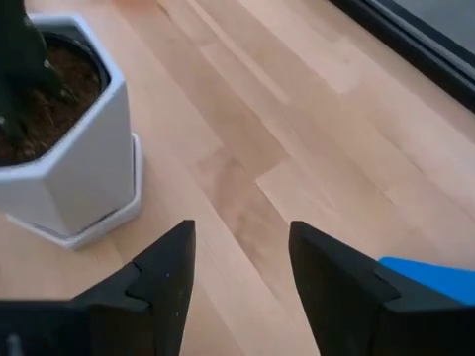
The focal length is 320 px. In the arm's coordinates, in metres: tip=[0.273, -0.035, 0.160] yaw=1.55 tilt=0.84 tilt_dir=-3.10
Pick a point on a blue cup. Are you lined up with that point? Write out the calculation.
Blue cup: pixel (459, 277)
Spot straight below the gripper: (242, 296)
Gap right in the image ≈ 0.165 m
Gap up in the image ≈ 0.009 m
Image right, in the arm's axes = (cos(yaw), sin(yaw)) = (cos(1.55), sin(1.55)) = (0.021, 1.000)
Image up, in the arm's axes = (-sin(yaw), cos(yaw)) = (-1.000, 0.021)
Move = gap right × image right + gap up × image up = 0.165 × (0.021, 1.000) + 0.009 × (-1.000, 0.021) = (-0.006, 0.165) m
Goal = tip + move = (0.273, -0.035) + (-0.006, 0.165) = (0.267, 0.130) m
Length of the move = √((-0.006)² + 0.165²) = 0.165 m
Lined up (within 0.02 m)? 0.165 ≥ 0.02, so no
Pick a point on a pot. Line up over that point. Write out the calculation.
Pot: pixel (39, 188)
Spot straight below the gripper: (242, 296)
Gap right in the image ≈ -0.111 m
Gap up in the image ≈ 0.041 m
Image right, in the arm's axes = (cos(yaw), sin(yaw)) = (cos(1.55), sin(1.55)) = (0.021, 1.000)
Image up, in the arm's axes = (-sin(yaw), cos(yaw)) = (-1.000, 0.021)
Move = gap right × image right + gap up × image up = -0.111 × (0.021, 1.000) + 0.041 × (-1.000, 0.021) = (-0.043, -0.110) m
Goal = tip + move = (0.273, -0.035) + (-0.043, -0.110) = (0.230, -0.145) m
Length of the move = √((-0.043)² + (-0.110)²) = 0.118 m
Lined up already (within 0.02 m)? 0.118 ≥ 0.02, so no
